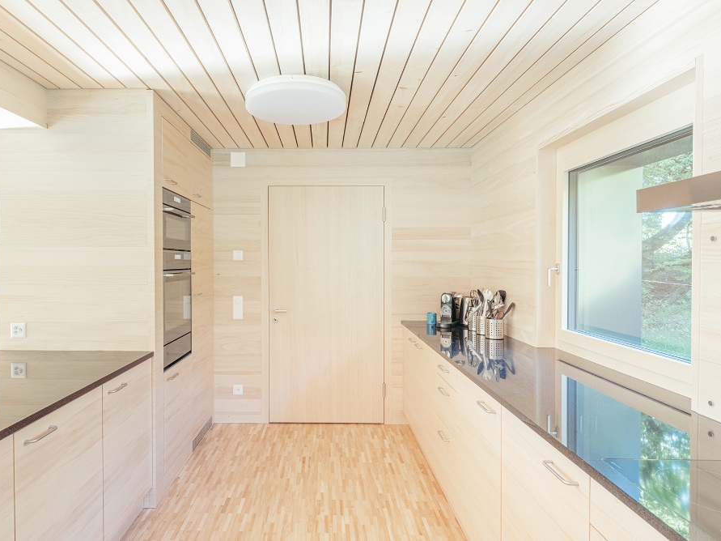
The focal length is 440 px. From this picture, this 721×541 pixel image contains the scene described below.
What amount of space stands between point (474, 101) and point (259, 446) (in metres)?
2.76

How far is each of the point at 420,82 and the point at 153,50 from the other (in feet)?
4.12

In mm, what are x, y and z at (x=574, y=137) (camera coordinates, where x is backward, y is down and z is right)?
(-2172, -660, 1061)

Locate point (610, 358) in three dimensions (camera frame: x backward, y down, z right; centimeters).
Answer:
(-194, 39, 111)

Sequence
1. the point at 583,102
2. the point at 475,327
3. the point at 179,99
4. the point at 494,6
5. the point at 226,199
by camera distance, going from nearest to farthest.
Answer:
the point at 494,6, the point at 583,102, the point at 179,99, the point at 475,327, the point at 226,199

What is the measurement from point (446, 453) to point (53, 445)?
68.9 inches

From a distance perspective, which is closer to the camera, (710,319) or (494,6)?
(710,319)

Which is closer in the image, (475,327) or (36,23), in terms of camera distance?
(36,23)

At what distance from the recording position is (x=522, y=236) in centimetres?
264

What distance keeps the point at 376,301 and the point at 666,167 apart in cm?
240

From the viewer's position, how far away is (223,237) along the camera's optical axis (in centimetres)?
369

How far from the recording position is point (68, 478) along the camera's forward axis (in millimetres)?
1648

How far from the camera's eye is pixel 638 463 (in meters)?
1.01

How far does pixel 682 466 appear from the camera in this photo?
3.24ft

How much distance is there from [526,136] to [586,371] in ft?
4.54

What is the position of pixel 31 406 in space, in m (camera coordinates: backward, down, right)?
(-1.47, 0.45, -1.07)

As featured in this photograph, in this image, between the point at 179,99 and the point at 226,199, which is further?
the point at 226,199

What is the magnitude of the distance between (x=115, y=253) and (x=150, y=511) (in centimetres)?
141

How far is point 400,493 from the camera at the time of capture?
2574 millimetres

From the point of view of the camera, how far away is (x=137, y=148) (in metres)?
2.43

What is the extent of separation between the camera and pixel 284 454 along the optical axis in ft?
10.2

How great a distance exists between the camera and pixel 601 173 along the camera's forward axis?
211cm

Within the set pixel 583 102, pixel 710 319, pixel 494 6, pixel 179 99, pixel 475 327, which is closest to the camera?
pixel 710 319
